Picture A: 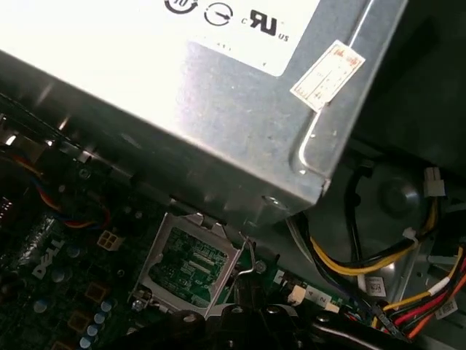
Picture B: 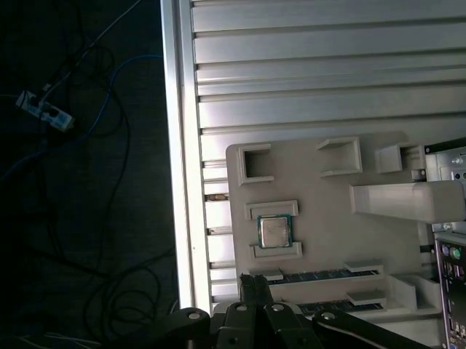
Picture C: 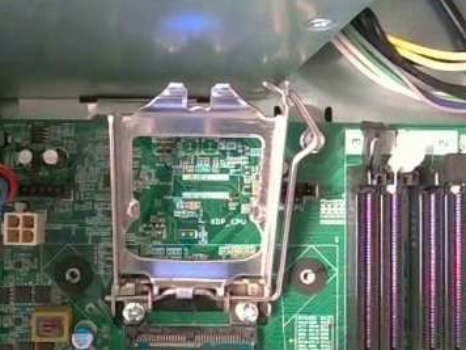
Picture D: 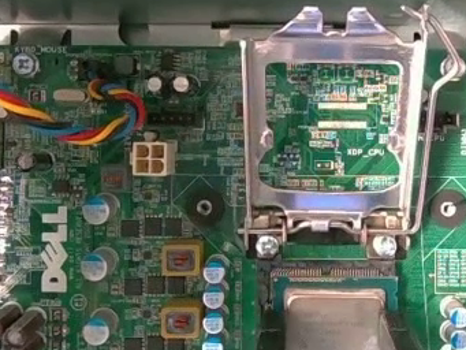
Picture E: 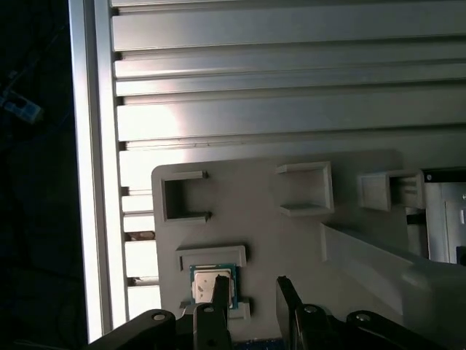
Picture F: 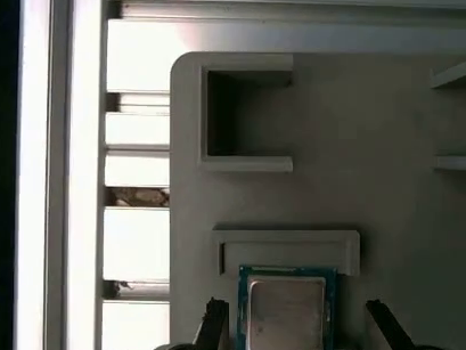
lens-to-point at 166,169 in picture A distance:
0.098 meters
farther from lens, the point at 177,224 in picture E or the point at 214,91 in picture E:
The point at 214,91 in picture E
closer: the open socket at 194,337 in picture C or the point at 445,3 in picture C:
The open socket at 194,337 in picture C
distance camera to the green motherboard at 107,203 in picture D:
0.167 meters
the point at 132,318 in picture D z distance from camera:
0.173 meters
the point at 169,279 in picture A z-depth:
0.181 meters
